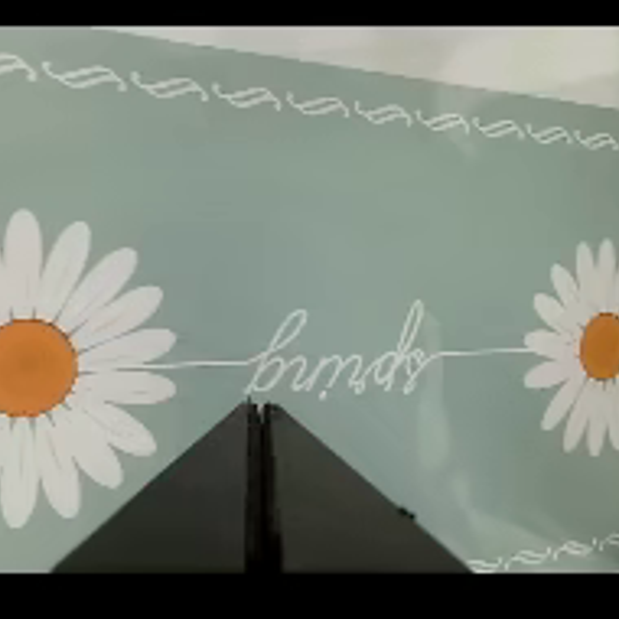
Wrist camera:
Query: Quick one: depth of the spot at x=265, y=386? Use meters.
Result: 0.349m
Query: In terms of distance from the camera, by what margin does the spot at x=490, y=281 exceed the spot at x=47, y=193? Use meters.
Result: 0.111m
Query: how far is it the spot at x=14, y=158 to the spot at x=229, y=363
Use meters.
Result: 0.121m
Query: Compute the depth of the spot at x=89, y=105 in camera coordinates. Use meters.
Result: 0.305m
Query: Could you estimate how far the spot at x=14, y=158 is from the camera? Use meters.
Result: 0.292m
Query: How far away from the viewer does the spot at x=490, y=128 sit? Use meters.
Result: 0.404m
